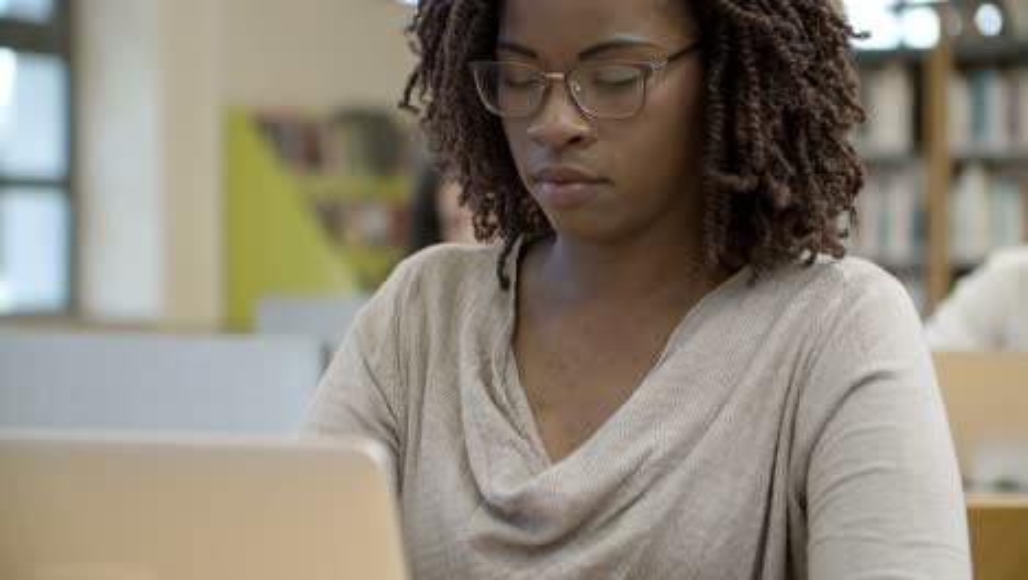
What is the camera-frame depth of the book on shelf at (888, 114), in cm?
593.4
